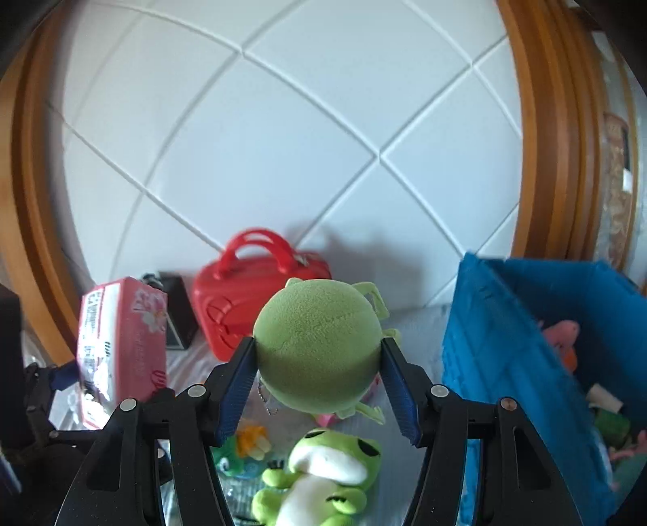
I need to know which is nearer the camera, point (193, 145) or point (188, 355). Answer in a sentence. The closer one is point (193, 145).
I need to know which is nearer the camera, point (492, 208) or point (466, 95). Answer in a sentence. The closer one is point (466, 95).
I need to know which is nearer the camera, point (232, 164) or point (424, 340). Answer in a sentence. The closer one is point (232, 164).
